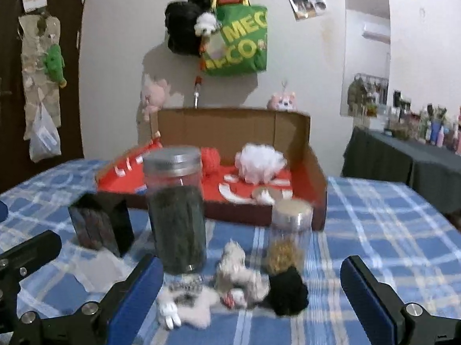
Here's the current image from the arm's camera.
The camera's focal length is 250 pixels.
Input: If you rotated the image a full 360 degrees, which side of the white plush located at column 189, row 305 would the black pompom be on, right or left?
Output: right
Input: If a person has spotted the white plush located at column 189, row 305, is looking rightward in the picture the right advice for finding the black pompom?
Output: yes
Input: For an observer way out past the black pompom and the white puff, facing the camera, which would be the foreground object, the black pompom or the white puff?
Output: the white puff
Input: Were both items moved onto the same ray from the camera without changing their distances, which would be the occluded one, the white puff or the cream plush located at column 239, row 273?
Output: the white puff
